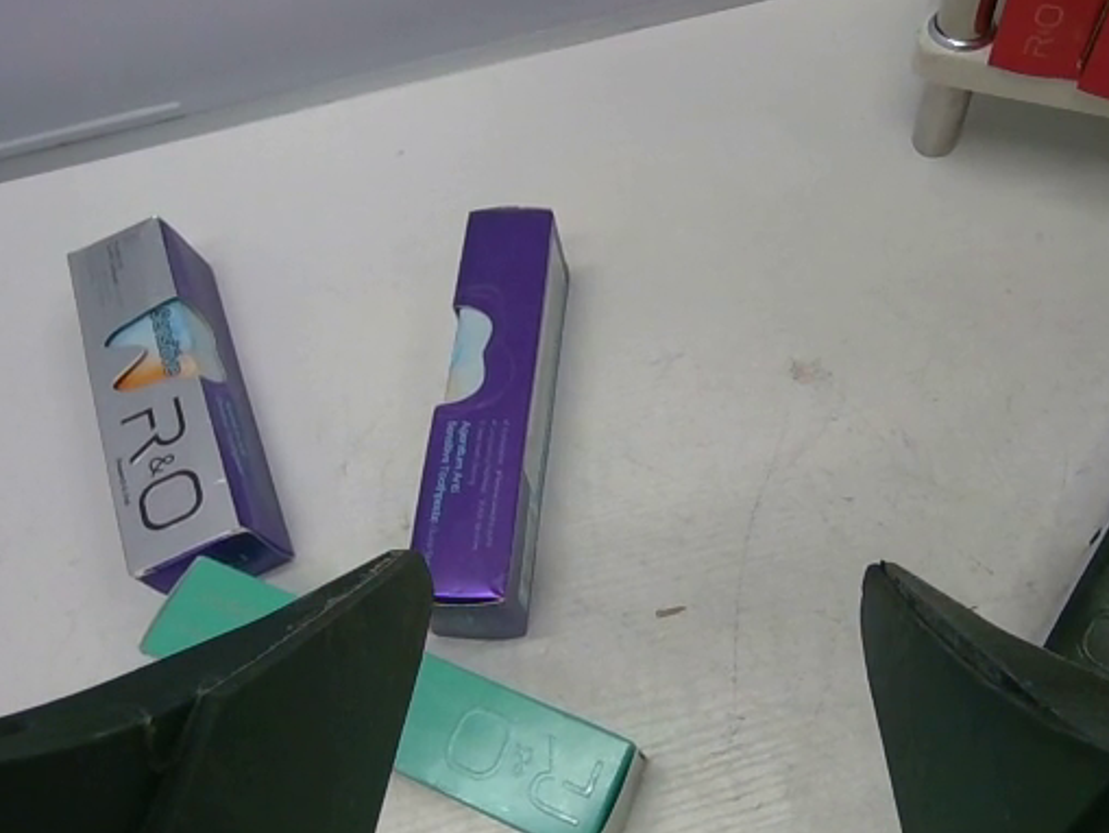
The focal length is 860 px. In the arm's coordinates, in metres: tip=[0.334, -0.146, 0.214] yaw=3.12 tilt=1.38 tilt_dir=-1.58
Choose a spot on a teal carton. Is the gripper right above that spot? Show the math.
Teal carton: at (504, 744)
Going straight down, the gripper lands at: (696, 772)
Offset right in the picture ≈ -0.062 m
Offset up in the picture ≈ 0.001 m
Picture right, in the arm's axes = (cos(yaw), sin(yaw)) = (cos(3.12), sin(3.12)) = (-1.000, 0.022)
Picture up, in the arm's axes = (-sin(yaw), cos(yaw)) = (-0.022, -1.000)
Move = offset right × picture right + offset up × picture up = -0.062 × (-1.000, 0.022) + 0.001 × (-0.022, -1.000) = (0.062, -0.002) m
Target = tip + move = (0.334, -0.146) + (0.062, -0.002) = (0.396, -0.148) m
Distance to move = √(0.062² + (-0.002)²) = 0.062 m
Lined up (within 0.02 m)? 0.062 ≥ 0.02, so no
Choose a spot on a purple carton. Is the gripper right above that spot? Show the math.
Purple carton: at (504, 430)
Going straight down, the gripper lands at: (696, 772)
Offset right in the picture ≈ -0.074 m
Offset up in the picture ≈ 0.121 m
Picture right, in the arm's axes = (cos(yaw), sin(yaw)) = (cos(3.12), sin(3.12)) = (-1.000, 0.022)
Picture up, in the arm's axes = (-sin(yaw), cos(yaw)) = (-0.022, -1.000)
Move = offset right × picture right + offset up × picture up = -0.074 × (-1.000, 0.022) + 0.121 × (-0.022, -1.000) = (0.071, -0.123) m
Target = tip + move = (0.334, -0.146) + (0.071, -0.123) = (0.405, -0.269) m
Distance to move = √(0.071² + (-0.123)²) = 0.142 m
Lined up (within 0.02 m)? 0.142 ≥ 0.02, so no
